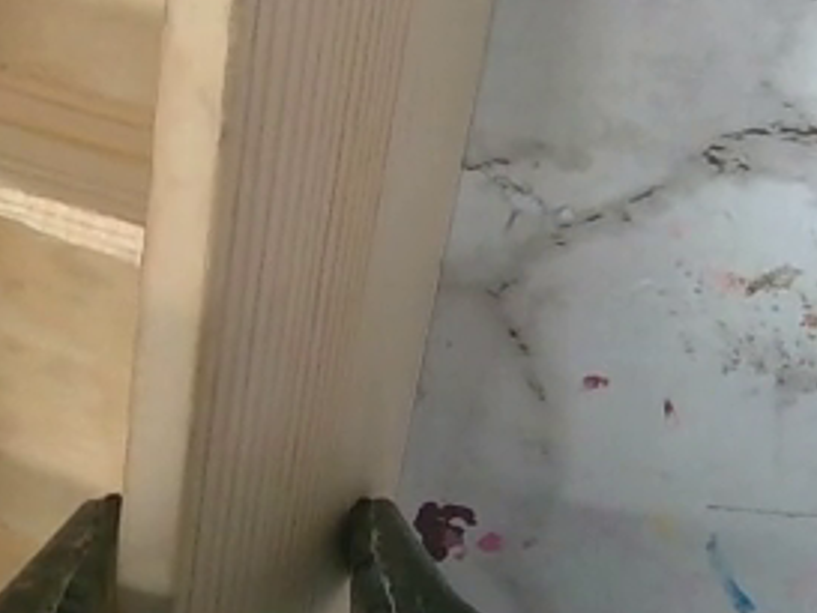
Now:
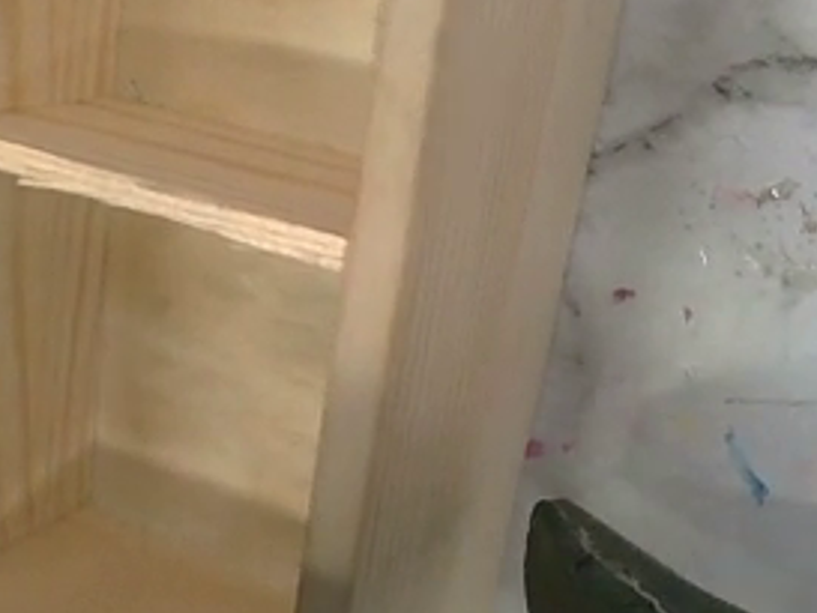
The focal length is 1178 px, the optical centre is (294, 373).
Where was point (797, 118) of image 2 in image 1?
[800, 196]
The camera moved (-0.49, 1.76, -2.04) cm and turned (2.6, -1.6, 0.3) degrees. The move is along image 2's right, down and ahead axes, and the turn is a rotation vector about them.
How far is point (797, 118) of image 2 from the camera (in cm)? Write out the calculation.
Match in image 1: (800, 196)
Lens distortion: small
Without the rotation = (800, 196) rotated by (-2.6, 1.6, -0.3) degrees = (836, 246)
Parallax in y = 246 - 118 = 128 px
Pixels from centre = 246 - 373 = -127 px
Depth = (focal length * move down - pixels from centre * move ahead) / parallax = (1178 * 1.76 - (-127) * (-2.04)) / 128 = (2073.28 - 259.08) / 128 = 1814.2 / 128 = 14.2 cm
